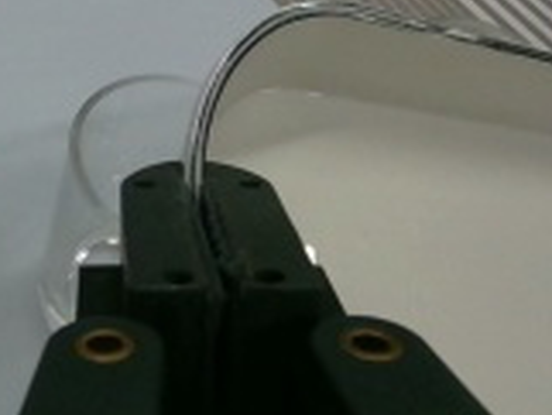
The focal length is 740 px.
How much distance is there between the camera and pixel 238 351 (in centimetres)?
8.1

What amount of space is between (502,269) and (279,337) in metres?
0.139

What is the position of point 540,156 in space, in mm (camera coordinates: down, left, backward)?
(-15, -70, -221)

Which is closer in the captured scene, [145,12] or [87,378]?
[87,378]

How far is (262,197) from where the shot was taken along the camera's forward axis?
0.110 meters

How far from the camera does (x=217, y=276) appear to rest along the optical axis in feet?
0.285

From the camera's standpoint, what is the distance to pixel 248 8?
17.03 inches

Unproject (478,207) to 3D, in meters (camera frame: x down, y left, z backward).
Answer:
(0.000, -0.051, -0.207)

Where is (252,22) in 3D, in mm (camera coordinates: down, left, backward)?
(-106, 15, -426)

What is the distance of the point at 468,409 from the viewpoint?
67 mm

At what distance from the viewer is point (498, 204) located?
21.1 cm

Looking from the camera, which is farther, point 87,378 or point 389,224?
point 389,224

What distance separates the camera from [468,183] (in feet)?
0.676

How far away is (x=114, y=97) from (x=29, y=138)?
0.098m

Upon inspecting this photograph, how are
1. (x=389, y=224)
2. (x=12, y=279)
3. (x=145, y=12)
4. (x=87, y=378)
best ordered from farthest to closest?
(x=145, y=12) → (x=12, y=279) → (x=389, y=224) → (x=87, y=378)

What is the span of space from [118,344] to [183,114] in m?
0.177

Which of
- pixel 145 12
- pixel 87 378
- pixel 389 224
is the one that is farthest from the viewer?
pixel 145 12

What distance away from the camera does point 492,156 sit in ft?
0.694

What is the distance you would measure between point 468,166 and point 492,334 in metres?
0.043

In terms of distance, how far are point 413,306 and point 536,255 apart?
4.4 centimetres

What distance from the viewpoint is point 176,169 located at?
0.126m

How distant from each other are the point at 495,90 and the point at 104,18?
0.773 ft
